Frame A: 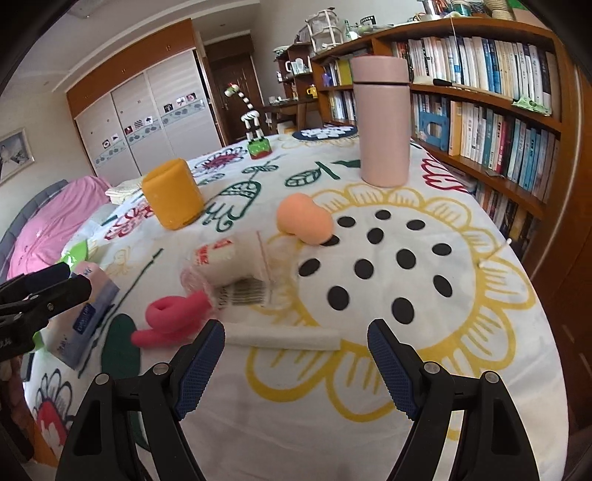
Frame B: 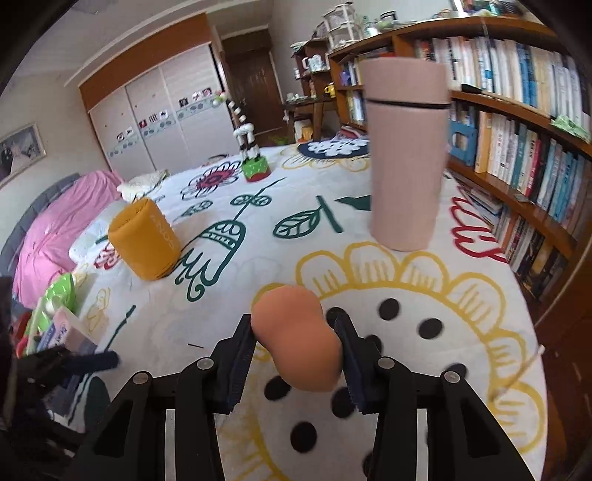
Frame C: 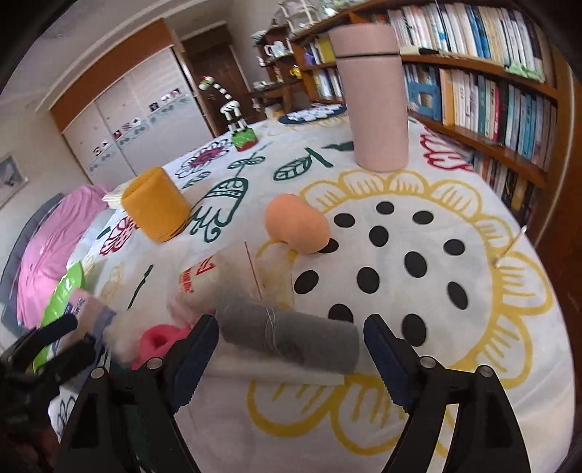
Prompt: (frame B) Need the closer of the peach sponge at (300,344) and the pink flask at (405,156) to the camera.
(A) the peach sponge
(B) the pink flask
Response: A

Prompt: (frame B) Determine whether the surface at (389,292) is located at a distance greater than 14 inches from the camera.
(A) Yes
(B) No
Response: B

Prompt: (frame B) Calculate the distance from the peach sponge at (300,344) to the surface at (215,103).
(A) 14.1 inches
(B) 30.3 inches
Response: A

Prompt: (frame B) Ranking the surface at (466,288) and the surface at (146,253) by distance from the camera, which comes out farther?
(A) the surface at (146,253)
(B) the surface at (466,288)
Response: A

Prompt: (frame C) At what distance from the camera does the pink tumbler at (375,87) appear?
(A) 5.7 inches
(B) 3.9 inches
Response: A

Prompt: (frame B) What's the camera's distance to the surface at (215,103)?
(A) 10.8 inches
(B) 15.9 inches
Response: A

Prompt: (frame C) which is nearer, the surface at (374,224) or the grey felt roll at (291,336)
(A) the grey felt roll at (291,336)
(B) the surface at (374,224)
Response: A

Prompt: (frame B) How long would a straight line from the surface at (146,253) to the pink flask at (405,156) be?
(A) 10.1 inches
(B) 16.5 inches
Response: A

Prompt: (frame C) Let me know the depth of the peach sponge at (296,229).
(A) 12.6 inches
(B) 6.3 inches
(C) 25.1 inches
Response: B

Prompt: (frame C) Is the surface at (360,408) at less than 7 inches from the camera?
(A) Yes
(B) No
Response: A

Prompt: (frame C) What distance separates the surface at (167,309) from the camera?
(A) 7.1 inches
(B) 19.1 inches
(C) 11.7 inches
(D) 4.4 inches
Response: A

